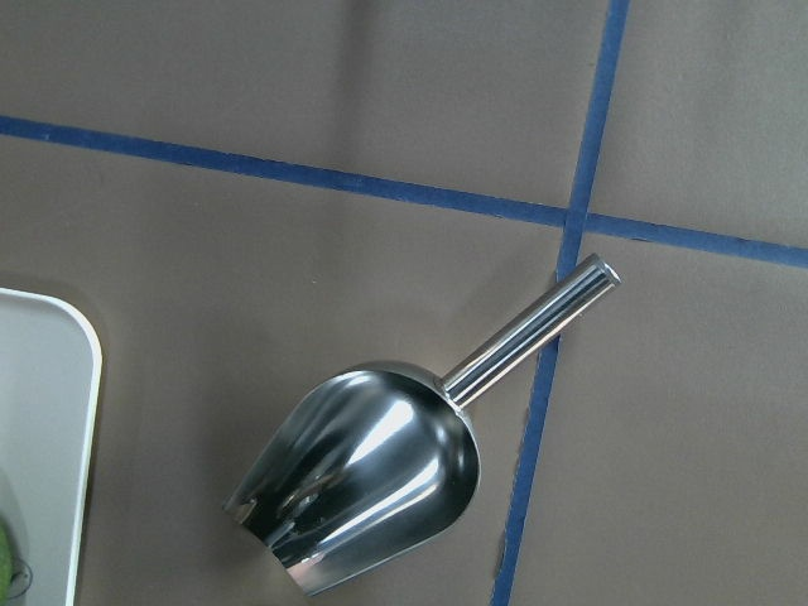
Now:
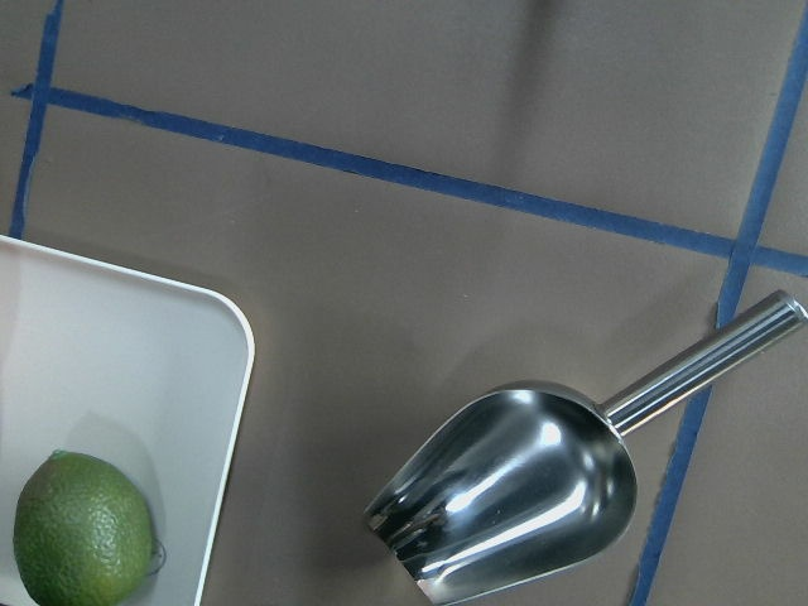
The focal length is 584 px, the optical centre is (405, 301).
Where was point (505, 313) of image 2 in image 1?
[355, 296]
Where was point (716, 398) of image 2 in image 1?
[562, 363]
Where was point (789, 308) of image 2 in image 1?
[600, 271]
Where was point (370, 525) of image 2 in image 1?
[236, 519]
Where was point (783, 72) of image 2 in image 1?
[598, 43]
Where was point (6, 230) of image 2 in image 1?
out of view
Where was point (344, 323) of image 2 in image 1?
[194, 319]
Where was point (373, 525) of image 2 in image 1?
[239, 519]
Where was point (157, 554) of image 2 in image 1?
[22, 575]
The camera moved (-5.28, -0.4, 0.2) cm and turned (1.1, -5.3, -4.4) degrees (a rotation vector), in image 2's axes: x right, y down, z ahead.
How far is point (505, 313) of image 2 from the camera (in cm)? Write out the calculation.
In image 1: (355, 296)
Lens distortion: small
Without the rotation = (355, 296) rotated by (-1.1, 5.3, 4.4) degrees = (409, 305)
Shift in x = 409 - 505 = -96 px
Pixels from centre = 409 - 405 = 4 px
Depth = (focal length * move right - pixels from centre * move ahead) / shift = (584 * (-5.28) - 4 * 0.2) / (-96) = (-3083.52 - 0.8) / (-96) = -3084.32 / (-96) = 32.1 cm
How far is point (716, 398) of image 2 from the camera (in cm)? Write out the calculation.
In image 1: (562, 363)
Lens distortion: small
Without the rotation = (562, 363) rotated by (-1.1, 5.3, 4.4) degrees = (616, 391)
Shift in x = 616 - 716 = -100 px
Pixels from centre = 616 - 405 = 211 px
Depth = (focal length * move right - pixels from centre * move ahead) / shift = (584 * (-5.28) - 211 * 0.2) / (-100) = (-3083.52 - 42.2) / (-100) = -3125.72 / (-100) = 31.3 cm
